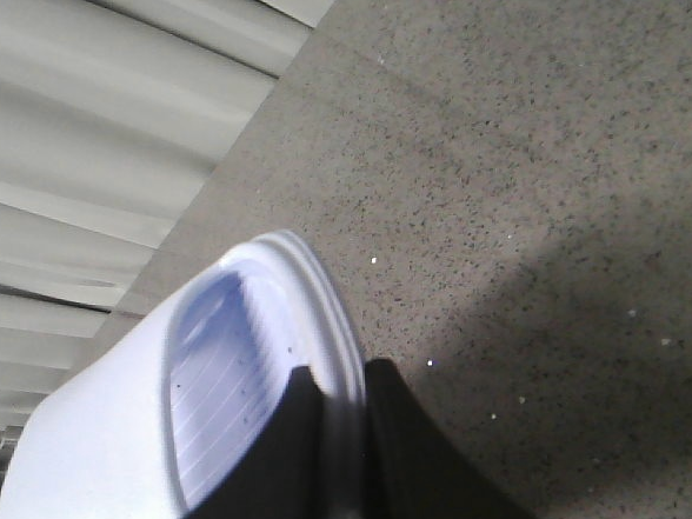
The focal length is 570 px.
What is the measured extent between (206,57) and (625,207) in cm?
48.9

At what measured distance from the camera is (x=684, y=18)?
25.1 cm

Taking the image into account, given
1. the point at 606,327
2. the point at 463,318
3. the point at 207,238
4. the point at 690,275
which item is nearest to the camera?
the point at 690,275

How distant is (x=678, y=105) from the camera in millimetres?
244

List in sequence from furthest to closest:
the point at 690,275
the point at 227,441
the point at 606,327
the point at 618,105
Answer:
the point at 618,105 → the point at 606,327 → the point at 690,275 → the point at 227,441

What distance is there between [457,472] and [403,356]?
10.80 inches

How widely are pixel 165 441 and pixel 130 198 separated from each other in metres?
0.691

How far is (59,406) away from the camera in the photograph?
17.6 centimetres

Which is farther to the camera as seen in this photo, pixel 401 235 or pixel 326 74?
pixel 326 74

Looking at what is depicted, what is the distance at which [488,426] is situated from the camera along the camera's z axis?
0.283 metres

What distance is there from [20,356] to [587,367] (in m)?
1.169

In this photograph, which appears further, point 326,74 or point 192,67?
point 192,67

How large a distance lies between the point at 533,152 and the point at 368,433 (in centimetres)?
25.1

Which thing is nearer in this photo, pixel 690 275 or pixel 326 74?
pixel 690 275

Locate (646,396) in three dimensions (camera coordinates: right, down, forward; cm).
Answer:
(11.6, 5.2, 22.5)

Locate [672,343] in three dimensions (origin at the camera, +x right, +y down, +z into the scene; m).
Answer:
(0.124, 0.032, 0.222)

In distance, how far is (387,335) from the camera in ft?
1.199

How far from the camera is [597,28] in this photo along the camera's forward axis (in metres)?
0.289

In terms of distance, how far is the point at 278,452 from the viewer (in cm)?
8.2

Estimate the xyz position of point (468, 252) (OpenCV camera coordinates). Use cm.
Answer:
(6.9, -0.4, 32.4)

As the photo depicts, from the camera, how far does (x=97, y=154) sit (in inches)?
28.06

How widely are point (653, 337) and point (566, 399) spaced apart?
0.151ft

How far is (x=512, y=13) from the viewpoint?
0.343 meters
